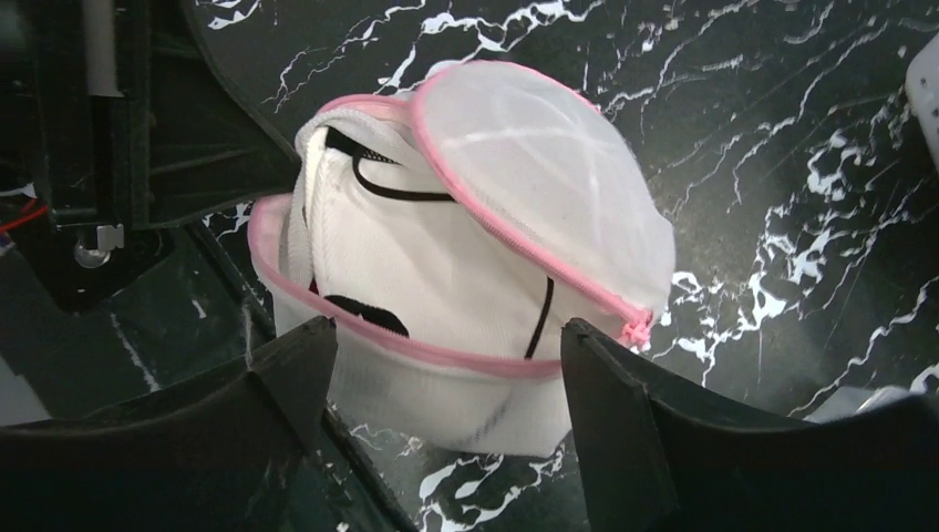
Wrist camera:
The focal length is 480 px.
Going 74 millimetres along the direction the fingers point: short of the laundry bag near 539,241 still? nope
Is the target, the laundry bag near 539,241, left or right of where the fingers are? right
